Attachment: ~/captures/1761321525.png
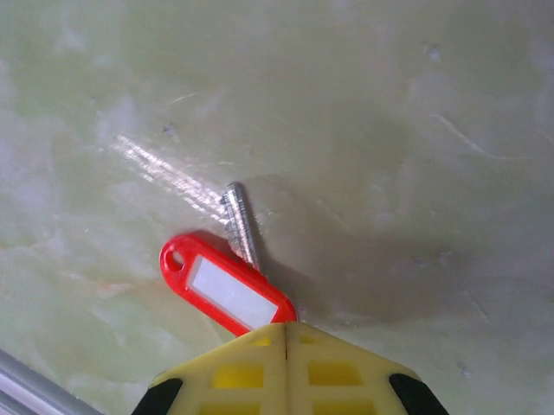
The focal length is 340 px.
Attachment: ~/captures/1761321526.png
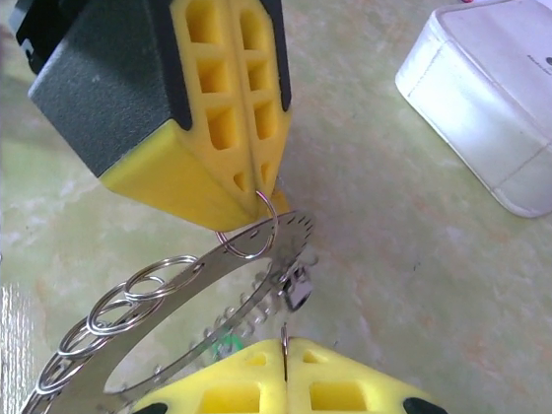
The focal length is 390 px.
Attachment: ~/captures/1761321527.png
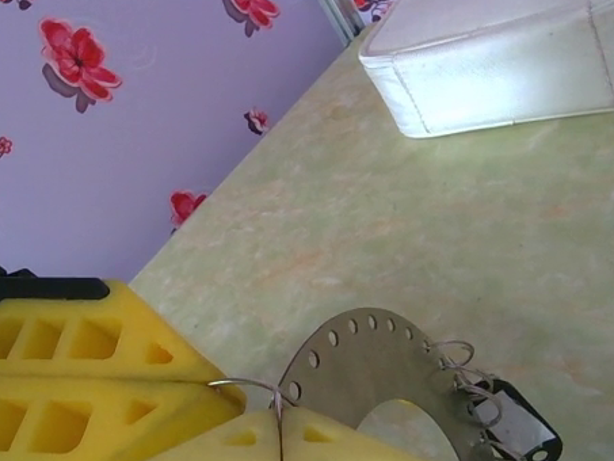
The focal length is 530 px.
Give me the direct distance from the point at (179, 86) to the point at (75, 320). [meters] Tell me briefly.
Around 0.682 m, point to point.
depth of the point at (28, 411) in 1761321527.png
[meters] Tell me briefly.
0.097 m or so.
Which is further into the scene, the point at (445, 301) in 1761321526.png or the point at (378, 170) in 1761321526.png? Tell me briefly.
The point at (378, 170) in 1761321526.png is more distant.
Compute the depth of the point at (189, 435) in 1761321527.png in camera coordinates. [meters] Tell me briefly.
0.096 m from the camera.
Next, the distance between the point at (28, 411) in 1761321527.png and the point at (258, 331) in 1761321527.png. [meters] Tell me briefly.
Roughly 0.349 m.
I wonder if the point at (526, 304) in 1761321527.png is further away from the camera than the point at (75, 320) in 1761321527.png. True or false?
True
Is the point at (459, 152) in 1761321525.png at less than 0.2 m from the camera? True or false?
True
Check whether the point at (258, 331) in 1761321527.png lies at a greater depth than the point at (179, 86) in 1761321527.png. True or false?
False
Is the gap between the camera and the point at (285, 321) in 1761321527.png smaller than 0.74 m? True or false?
True
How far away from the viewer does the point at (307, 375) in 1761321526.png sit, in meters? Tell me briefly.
Somewhere near 0.072 m.
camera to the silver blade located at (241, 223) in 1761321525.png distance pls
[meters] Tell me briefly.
The depth is 0.103 m.
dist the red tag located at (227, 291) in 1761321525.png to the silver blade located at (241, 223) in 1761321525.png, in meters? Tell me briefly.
They're about 0.022 m apart.
